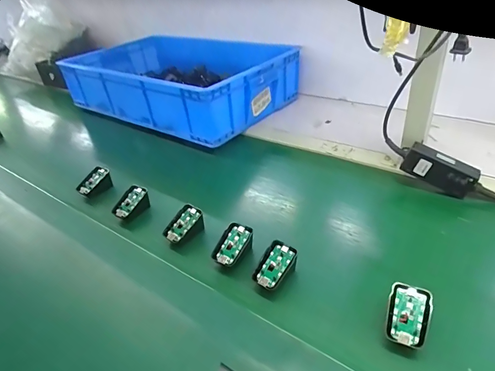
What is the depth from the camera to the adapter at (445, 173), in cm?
60.0
